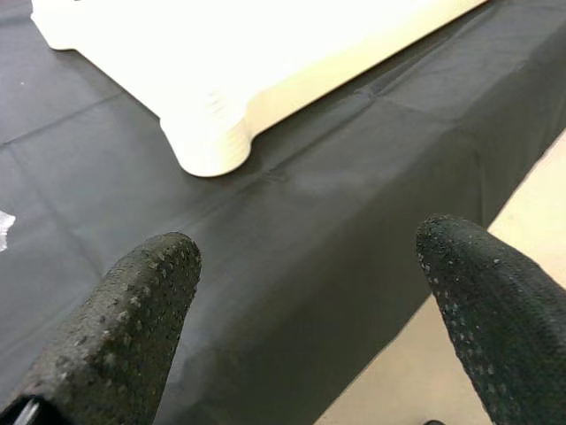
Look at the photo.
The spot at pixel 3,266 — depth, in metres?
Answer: 0.190
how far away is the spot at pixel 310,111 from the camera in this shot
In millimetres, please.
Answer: 270
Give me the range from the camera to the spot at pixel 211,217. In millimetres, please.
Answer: 208
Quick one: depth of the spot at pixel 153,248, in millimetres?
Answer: 83
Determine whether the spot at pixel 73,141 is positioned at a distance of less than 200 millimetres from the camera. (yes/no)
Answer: no
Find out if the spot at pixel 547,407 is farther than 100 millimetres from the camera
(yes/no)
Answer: no
